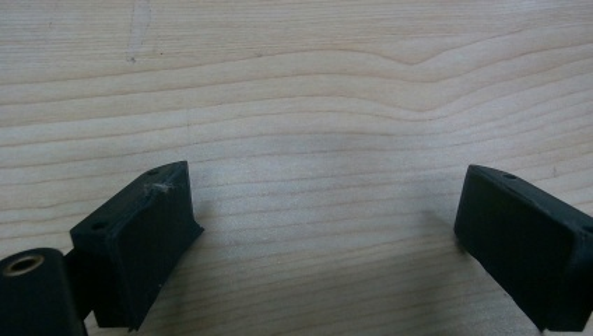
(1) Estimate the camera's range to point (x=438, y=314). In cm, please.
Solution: 9 cm
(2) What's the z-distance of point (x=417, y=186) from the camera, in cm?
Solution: 11 cm
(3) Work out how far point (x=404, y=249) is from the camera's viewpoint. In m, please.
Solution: 0.10 m
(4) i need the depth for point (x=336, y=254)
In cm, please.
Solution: 10 cm
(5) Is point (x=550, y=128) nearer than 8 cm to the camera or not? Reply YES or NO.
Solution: NO
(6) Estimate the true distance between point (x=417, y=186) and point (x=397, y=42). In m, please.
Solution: 0.07 m
